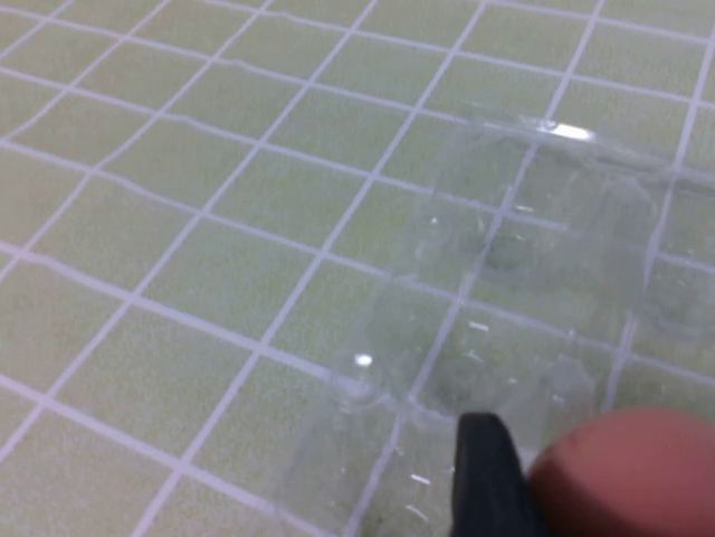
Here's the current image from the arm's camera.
Prompt: How far away does the spot at column 221, row 450 sit from the point where this was shot?
Response: About 18.3 centimetres.

Prompt: How far is the spot at column 642, row 437 away from the spot at column 353, row 355?
Response: 10.4 centimetres

Prompt: Depth difference? the spot at column 330, row 299 vs. the spot at column 642, row 437.
Response: 10.7 centimetres farther.

